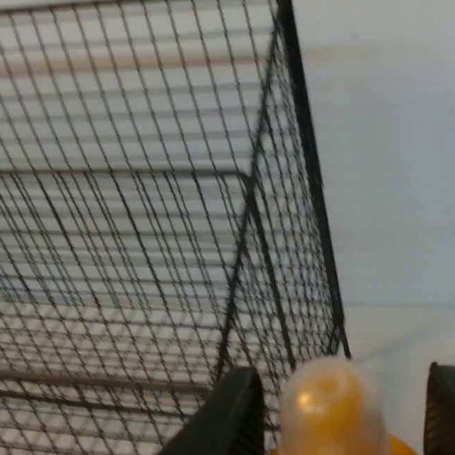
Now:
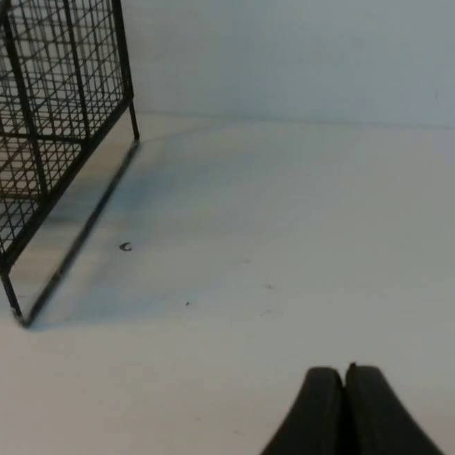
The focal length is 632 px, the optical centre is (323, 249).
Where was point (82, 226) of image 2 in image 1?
out of view
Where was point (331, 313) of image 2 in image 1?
out of view
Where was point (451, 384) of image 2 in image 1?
out of view
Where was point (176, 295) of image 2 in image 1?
out of view
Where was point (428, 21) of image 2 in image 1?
out of view
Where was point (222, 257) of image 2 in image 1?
out of view
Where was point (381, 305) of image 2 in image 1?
out of view
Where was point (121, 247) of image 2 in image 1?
out of view
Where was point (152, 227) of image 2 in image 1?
out of view
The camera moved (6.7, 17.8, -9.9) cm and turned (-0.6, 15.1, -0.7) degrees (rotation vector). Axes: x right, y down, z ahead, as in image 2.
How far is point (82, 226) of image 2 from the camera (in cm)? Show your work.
Match in image 1: out of view, so can't triangulate
Depth: about 43.6 cm
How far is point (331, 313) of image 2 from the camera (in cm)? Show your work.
Match in image 1: out of view, so can't triangulate
Depth: about 37.4 cm
